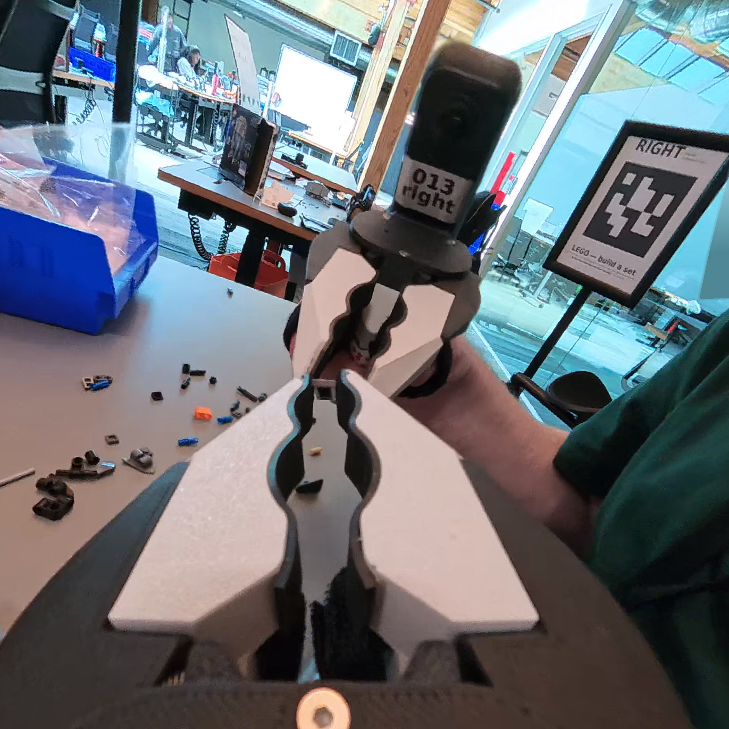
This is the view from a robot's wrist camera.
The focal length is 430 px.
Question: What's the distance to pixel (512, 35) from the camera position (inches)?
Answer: approx. 209.7 inches

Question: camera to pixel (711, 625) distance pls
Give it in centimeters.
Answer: approx. 22.2 centimeters

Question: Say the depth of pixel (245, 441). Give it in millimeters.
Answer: approx. 97 millimeters

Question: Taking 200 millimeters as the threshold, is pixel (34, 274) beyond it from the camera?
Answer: yep

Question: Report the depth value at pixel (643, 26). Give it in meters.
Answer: approx. 3.918 meters

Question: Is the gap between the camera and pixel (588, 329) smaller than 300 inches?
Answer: yep

